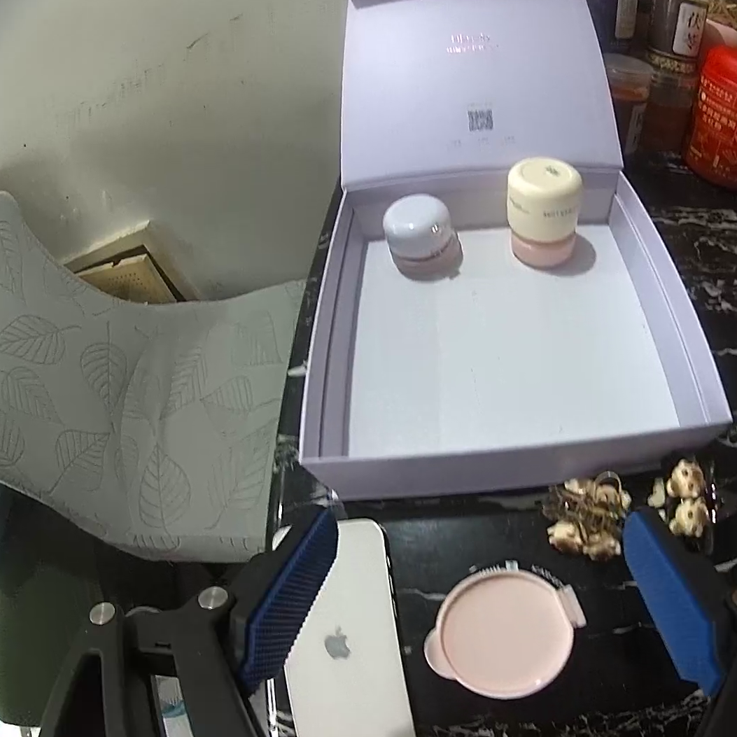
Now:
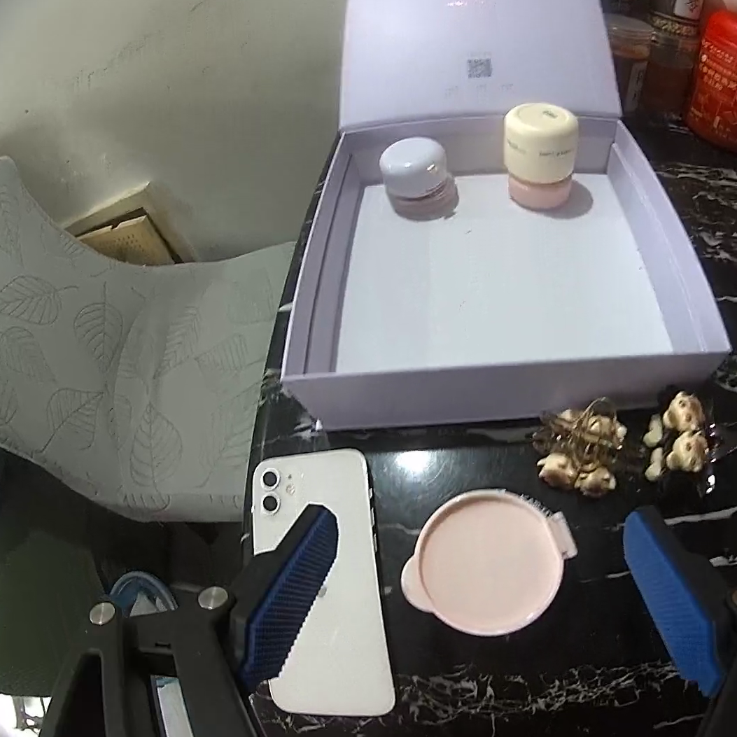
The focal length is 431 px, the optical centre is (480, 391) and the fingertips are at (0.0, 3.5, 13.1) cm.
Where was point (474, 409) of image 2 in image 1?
[485, 480]
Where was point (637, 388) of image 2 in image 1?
[642, 457]
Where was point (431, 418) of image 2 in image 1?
[444, 488]
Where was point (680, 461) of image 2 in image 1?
[682, 528]
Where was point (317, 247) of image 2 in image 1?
[326, 311]
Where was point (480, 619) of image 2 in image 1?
[498, 684]
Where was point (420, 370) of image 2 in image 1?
[434, 455]
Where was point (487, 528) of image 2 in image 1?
[502, 604]
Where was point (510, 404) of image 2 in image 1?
[520, 476]
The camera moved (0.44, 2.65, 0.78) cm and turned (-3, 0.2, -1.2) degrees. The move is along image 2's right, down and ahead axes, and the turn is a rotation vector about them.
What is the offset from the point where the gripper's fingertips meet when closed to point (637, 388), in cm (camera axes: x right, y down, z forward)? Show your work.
Match in image 1: (642, 457)
Lens distortion: too large to triangulate
Depth ≈ 20.5 cm
Right of the camera ≈ 7.8 cm
Down from the camera ≈ -0.1 cm
From the fingertips = (right, down, depth) - fingertips = (7.8, -0.1, 20.5) - (0.0, 3.5, 13.1) = (7.8, -3.6, 7.4) cm
Between the fingers? no
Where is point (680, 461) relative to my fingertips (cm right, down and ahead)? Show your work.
Match in image 1: (682, 528)
Lens distortion: too large to triangulate
Depth ≈ 18.1 cm
Right of the camera ≈ 9.2 cm
Down from the camera ≈ 3.2 cm
From the fingertips = (right, down, depth) - fingertips = (9.2, 3.2, 18.1) - (0.0, 3.5, 13.1) = (9.2, -0.3, 5.0) cm
Between the fingers? no
